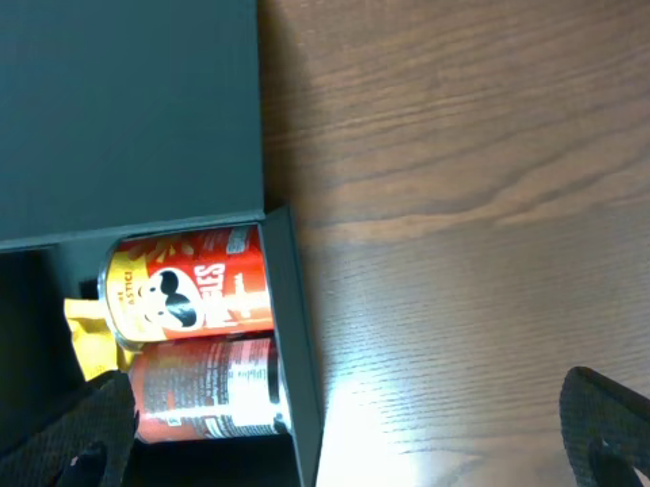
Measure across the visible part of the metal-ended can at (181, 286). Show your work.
True size ≈ 9.7 cm
Endpoints: (101, 298), (264, 275)
Size in the image = √((264 - 101)² + (298 - 275)²) = 165 px
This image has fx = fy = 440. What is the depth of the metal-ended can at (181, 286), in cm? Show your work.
Depth = focal length × true size / size in the image = 440 × 9.7 / 165 = 25.9 cm
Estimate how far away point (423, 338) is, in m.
0.321
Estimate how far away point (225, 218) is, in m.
0.228
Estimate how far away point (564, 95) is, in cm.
28.3
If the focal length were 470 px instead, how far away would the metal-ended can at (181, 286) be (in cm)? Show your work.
Depth = focal length × true size / size in the image = 470 × 9.7 / 165 = 27.6 cm
